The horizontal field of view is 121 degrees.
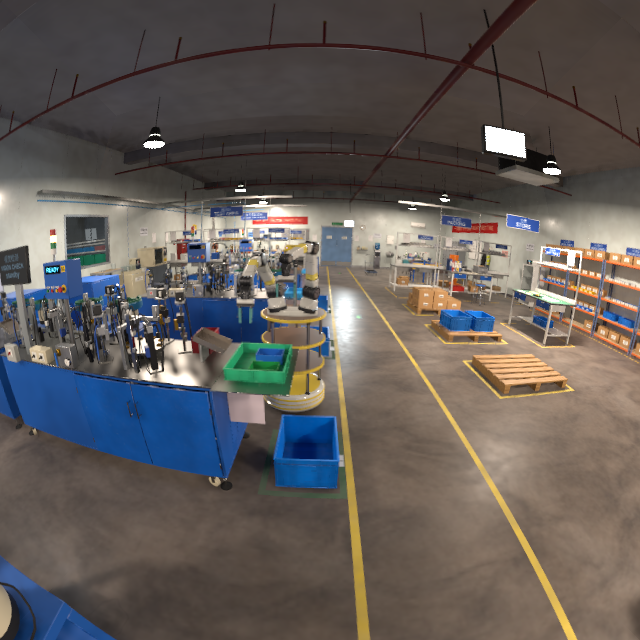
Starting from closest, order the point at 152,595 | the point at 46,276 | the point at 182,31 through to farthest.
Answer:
the point at 152,595 < the point at 46,276 < the point at 182,31

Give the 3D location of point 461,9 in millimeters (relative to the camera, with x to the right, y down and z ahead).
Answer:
(1362, -2989, 1553)

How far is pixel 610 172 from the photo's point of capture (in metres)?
4.14

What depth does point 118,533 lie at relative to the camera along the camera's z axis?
1177mm

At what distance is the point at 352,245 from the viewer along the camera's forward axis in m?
15.62

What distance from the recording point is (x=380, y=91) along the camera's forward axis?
3779 mm

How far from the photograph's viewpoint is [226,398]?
1.75m

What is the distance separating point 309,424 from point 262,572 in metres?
1.20

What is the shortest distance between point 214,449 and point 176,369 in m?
0.53

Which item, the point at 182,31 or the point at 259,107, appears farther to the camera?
the point at 259,107

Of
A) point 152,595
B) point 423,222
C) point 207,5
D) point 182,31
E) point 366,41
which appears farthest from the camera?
point 423,222

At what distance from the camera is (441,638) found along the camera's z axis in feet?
2.38

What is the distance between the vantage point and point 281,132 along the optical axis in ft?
19.55

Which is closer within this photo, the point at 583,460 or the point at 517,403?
the point at 583,460

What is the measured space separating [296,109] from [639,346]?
26.924ft

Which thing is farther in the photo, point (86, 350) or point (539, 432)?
point (539, 432)

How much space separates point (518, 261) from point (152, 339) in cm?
1083.5

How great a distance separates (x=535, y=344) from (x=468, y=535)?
453.9 centimetres

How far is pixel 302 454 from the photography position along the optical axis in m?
2.12

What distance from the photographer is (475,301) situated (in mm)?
8156

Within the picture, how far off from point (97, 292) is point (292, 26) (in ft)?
14.51

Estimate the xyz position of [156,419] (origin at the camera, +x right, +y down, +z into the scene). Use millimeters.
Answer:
(-974, 593, 1553)

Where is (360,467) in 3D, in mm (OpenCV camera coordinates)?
(293, 1065, 1993)
